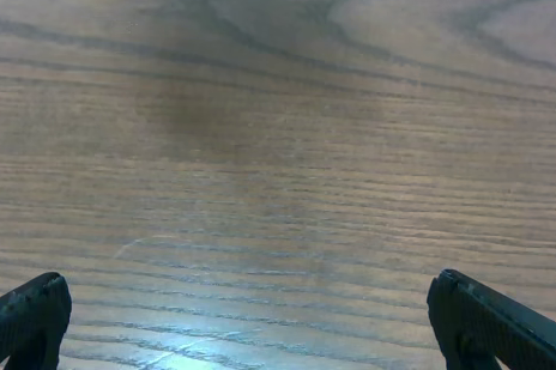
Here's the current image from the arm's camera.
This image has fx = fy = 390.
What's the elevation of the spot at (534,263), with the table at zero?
0.0 centimetres
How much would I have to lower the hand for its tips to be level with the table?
16.1 centimetres
